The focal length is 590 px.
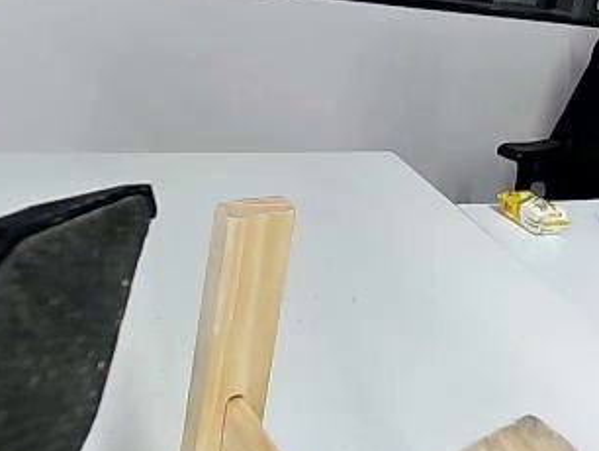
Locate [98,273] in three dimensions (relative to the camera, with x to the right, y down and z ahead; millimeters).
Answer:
(-27, 6, 90)

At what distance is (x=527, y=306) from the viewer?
0.662m

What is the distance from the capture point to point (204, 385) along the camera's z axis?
10.71 inches

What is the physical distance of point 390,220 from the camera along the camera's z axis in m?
0.830

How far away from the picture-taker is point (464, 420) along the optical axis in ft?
1.657

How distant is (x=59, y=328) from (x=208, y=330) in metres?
0.187

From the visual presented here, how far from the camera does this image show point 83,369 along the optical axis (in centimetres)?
8.6

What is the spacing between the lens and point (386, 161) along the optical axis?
3.376 feet

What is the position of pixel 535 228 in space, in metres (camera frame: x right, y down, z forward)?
(0.343, 0.006, 0.828)

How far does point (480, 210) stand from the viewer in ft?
2.898

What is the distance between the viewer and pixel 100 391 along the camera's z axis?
92 millimetres

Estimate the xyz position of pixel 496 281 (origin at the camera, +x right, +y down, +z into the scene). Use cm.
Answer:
(23.9, 7.0, 70.7)

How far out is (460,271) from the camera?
0.720m
